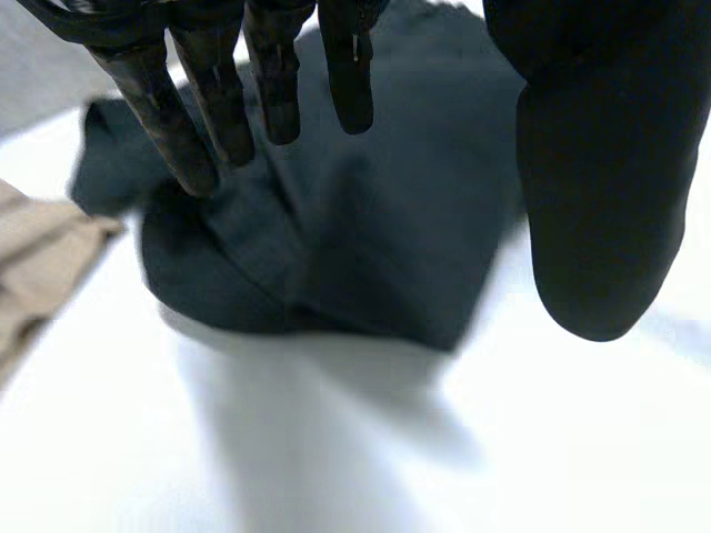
The z-distance from the camera to the point at [82, 220] is 31.5 centimeters.
